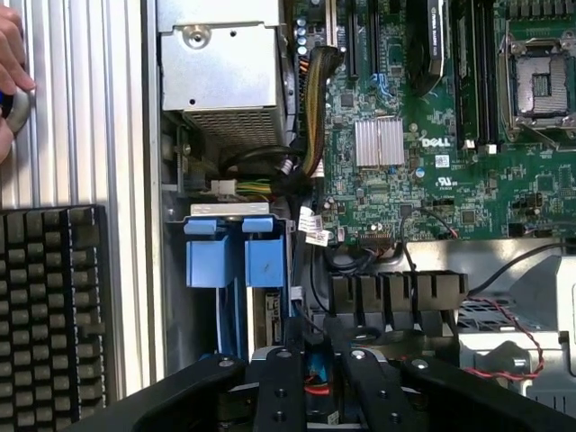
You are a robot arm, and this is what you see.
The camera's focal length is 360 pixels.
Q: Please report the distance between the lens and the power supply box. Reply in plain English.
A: I'd estimate 7.6 inches.
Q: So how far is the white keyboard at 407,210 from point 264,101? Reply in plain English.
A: The camera can't see the white keyboard from here.
